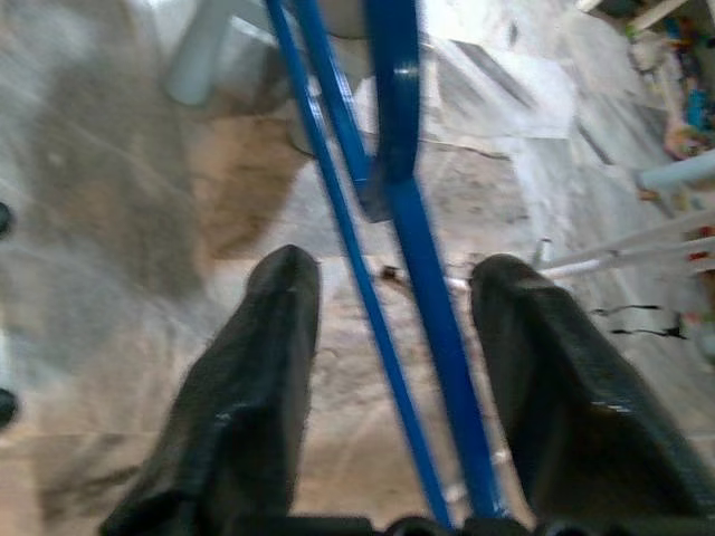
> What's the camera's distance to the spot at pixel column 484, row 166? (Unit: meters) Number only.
1.248
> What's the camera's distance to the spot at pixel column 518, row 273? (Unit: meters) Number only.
0.090
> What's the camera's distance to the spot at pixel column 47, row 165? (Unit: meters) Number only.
0.711
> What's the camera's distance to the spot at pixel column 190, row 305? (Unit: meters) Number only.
0.778
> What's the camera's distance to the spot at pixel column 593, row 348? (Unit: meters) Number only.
0.064
